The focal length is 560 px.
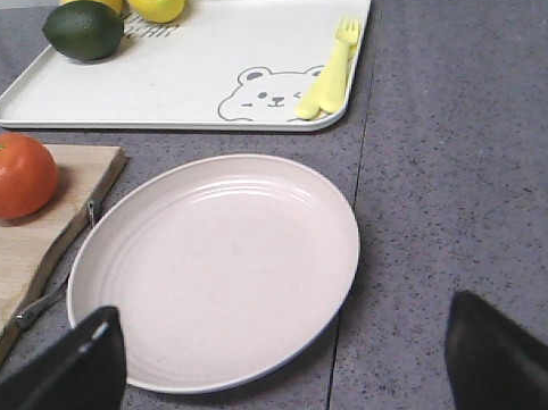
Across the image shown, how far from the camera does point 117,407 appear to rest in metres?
0.108

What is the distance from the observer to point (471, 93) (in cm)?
49.4

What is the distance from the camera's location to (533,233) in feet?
1.237

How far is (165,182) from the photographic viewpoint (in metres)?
0.445

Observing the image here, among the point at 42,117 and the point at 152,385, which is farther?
the point at 42,117

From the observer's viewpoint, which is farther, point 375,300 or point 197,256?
point 197,256

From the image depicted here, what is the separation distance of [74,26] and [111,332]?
1.899 feet

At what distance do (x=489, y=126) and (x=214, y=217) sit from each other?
0.237 m

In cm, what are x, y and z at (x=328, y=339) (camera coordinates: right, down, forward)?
(3.3, 8.3, 34.8)

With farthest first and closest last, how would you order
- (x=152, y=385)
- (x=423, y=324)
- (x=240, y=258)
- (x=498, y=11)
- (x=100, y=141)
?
(x=498, y=11) > (x=100, y=141) > (x=240, y=258) > (x=423, y=324) > (x=152, y=385)

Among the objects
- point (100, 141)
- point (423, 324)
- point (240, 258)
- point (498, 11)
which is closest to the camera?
point (423, 324)

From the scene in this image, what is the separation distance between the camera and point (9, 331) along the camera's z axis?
0.383 metres

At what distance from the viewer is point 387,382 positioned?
1.058 ft

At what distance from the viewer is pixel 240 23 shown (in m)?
0.656

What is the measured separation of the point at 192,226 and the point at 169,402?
0.139 meters

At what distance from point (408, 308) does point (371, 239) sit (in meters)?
0.062

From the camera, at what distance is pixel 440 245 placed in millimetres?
383

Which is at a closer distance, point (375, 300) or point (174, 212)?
point (375, 300)

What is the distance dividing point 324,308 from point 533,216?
0.163 m

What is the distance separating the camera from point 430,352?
33.0cm

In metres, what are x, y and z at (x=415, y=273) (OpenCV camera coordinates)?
(0.094, 0.045, 0.371)

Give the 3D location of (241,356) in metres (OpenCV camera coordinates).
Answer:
(-0.020, 0.092, 0.346)

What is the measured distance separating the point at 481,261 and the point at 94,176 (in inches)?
12.38
